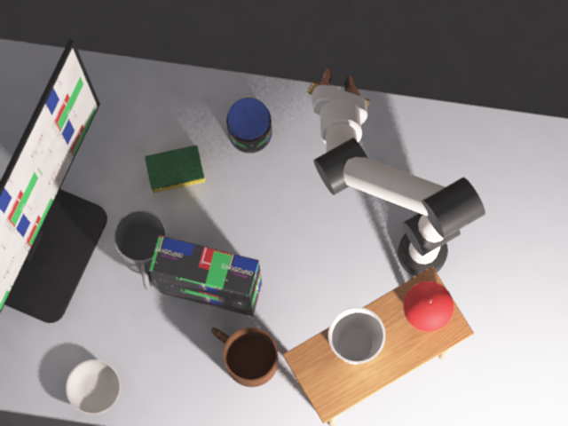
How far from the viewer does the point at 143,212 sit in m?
2.594

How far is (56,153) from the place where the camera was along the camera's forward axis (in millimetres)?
2505

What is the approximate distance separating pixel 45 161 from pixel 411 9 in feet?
4.684

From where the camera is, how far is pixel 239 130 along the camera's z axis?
2626 mm

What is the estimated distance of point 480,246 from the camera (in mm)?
2675

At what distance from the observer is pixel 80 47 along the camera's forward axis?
11.961 feet

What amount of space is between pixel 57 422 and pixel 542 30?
1.426 m

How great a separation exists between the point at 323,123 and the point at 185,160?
0.343 m

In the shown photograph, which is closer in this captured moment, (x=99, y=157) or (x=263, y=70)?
(x=99, y=157)

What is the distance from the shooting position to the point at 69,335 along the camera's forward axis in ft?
8.681

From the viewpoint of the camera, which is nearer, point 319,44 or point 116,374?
point 116,374

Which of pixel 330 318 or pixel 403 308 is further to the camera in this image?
pixel 330 318

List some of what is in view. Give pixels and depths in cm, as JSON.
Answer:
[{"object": "cup", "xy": [357, 335], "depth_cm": 240.5}, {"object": "mug", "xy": [138, 240], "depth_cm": 267.8}]

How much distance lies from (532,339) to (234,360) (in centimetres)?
50.3

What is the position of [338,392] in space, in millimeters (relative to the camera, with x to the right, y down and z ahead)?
(83, 274, 2389)

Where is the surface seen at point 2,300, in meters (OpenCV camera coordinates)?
(-0.458, 0.142, 2.550)

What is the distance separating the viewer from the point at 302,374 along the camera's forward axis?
7.859ft

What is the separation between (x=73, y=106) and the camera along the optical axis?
2.489m
